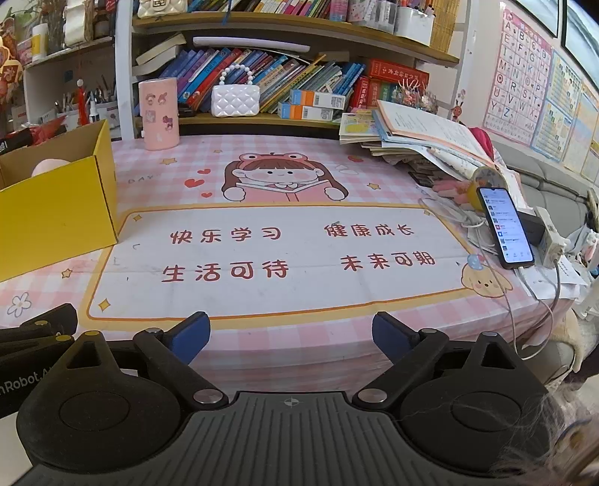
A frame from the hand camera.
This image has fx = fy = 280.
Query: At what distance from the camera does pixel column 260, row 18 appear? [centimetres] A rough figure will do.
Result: Close to 51 centimetres.
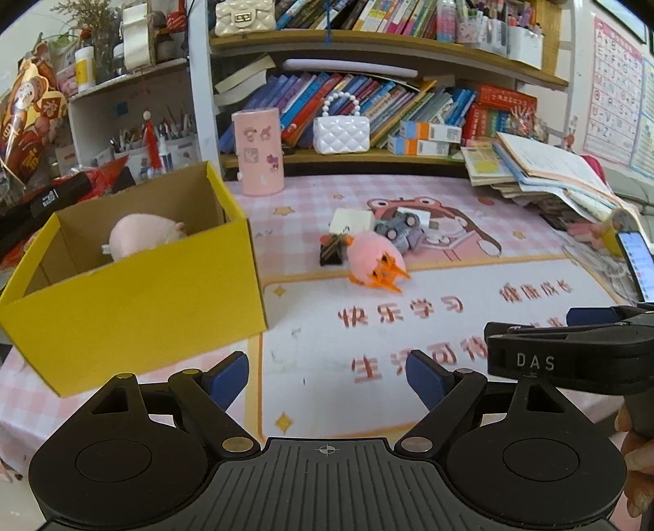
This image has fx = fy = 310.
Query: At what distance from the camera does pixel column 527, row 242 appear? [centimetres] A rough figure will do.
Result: Close to 43 centimetres.
